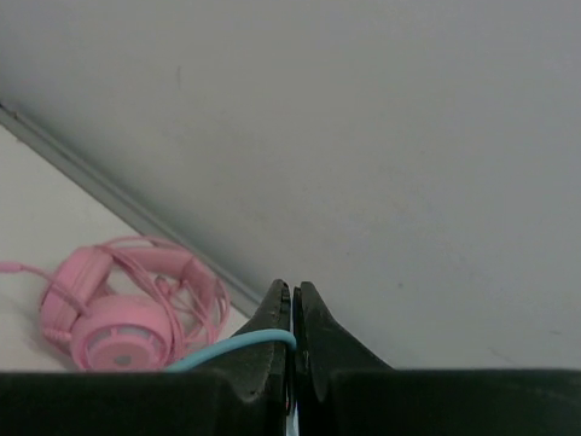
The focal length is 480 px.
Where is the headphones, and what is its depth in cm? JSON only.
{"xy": [110, 331], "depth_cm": 45.6}
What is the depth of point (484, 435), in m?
0.031
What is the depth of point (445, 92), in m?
0.481
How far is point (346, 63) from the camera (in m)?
0.514
